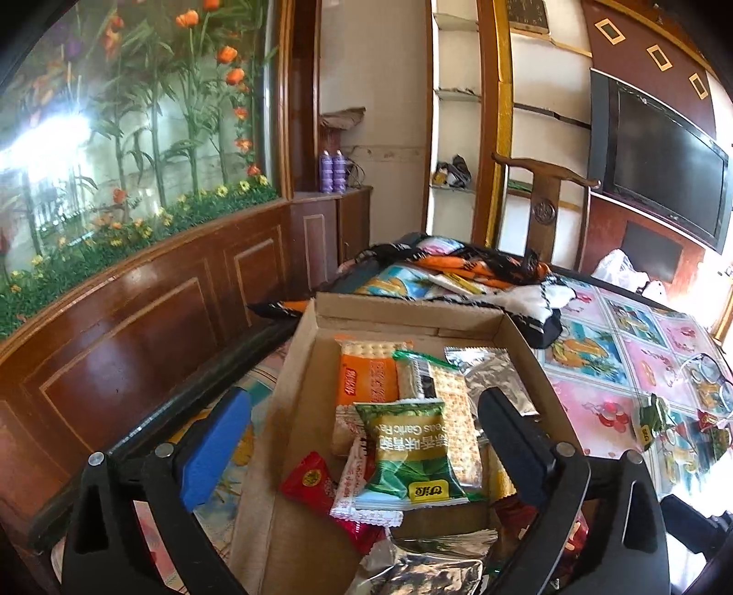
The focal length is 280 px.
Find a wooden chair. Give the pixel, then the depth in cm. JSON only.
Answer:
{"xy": [544, 206], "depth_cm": 85.6}

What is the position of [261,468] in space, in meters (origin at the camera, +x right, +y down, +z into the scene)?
(-0.060, 0.093, 0.137)

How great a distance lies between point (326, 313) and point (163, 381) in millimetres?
862

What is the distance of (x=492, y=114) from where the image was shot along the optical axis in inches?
40.81

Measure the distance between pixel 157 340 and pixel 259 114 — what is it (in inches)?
39.37

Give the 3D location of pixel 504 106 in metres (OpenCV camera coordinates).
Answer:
(0.690, -0.998, 1.004)

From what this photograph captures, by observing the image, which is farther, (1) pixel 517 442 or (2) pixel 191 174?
(2) pixel 191 174

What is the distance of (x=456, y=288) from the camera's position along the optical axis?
0.383 m

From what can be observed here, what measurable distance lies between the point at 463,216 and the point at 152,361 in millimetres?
1546

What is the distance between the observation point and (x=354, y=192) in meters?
1.416

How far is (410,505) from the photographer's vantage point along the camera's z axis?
109 millimetres

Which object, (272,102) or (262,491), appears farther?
(272,102)

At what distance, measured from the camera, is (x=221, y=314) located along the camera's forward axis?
3.227 ft

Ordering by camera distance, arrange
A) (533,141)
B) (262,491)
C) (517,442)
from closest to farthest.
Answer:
(517,442) < (262,491) < (533,141)

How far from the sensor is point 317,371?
24.1cm

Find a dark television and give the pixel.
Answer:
[664, 174]

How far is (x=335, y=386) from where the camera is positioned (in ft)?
0.751

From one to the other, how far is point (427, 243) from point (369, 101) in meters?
1.349

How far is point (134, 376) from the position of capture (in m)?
0.665
